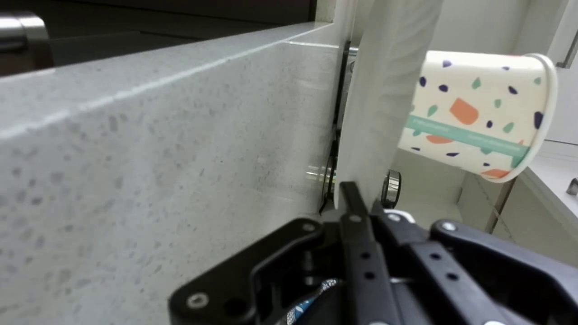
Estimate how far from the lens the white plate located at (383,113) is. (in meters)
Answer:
0.143 meters
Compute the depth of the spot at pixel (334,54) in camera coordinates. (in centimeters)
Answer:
69.0 centimeters
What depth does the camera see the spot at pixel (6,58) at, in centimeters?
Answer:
13.3 centimeters
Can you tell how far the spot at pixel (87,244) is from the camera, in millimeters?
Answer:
87 millimeters
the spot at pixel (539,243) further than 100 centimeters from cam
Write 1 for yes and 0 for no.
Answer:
0
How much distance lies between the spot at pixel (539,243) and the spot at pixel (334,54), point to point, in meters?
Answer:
0.605 meters
